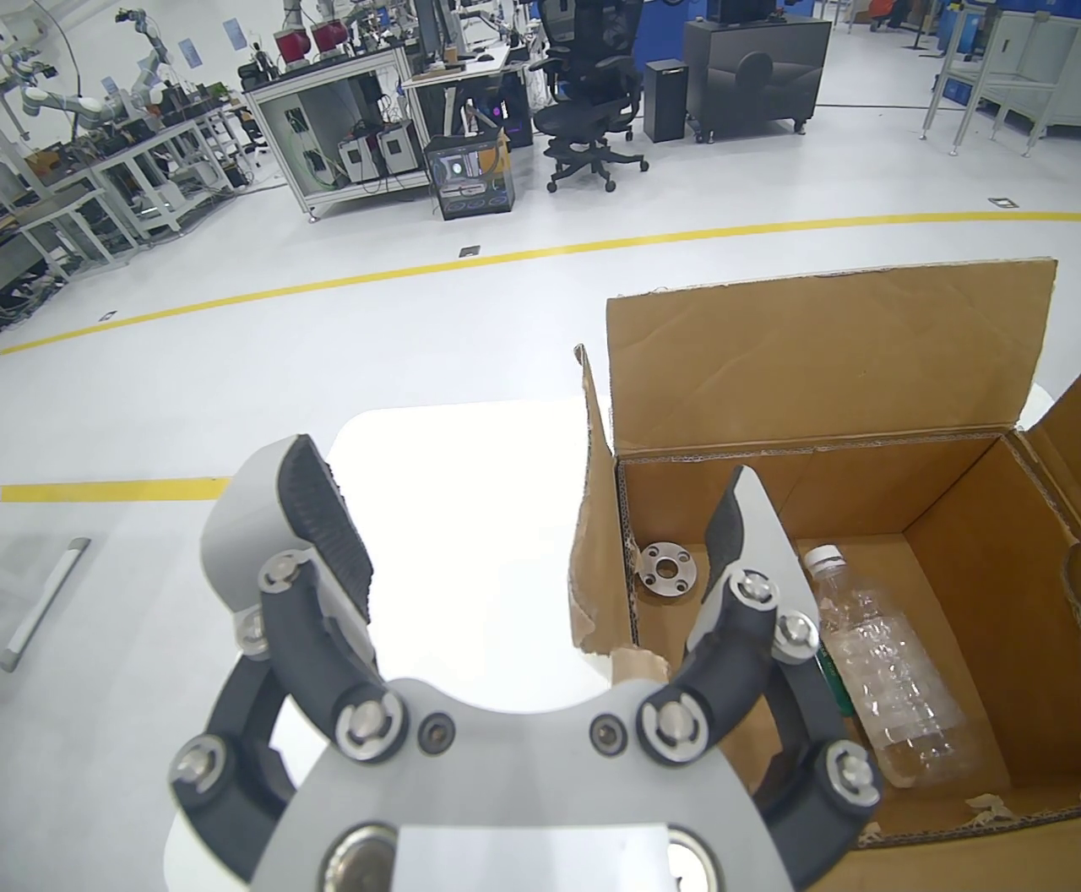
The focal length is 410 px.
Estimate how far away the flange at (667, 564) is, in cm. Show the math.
True span ≈ 5.6 cm
Edge pixels: (667, 541), (667, 599)
Apparent span = 599 − 541 = 58 px
Depth = focal length × true span ÷ apparent span = 410 × 5.6 ÷ 58 = 39.6 cm
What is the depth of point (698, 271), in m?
1.831
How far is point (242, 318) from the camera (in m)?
2.204
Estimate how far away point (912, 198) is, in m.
2.011
